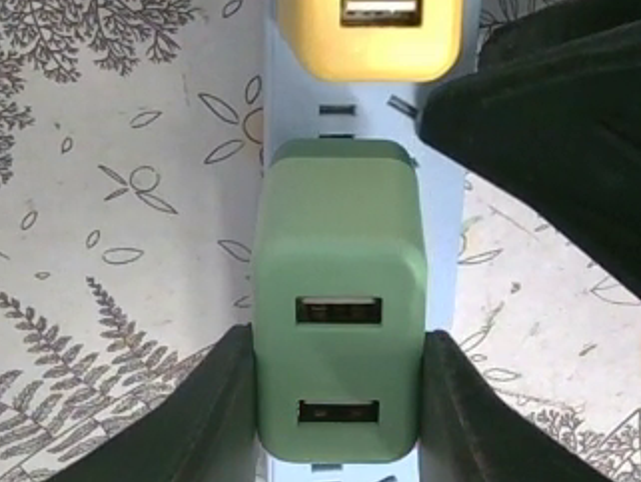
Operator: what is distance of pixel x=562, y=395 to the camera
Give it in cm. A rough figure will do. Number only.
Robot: 25
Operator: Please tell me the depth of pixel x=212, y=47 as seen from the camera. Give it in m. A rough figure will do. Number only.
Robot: 0.20
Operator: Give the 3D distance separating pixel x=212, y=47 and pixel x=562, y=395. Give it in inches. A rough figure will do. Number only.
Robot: 5
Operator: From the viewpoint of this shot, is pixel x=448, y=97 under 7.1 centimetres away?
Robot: No.
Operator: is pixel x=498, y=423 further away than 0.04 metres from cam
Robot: Yes.
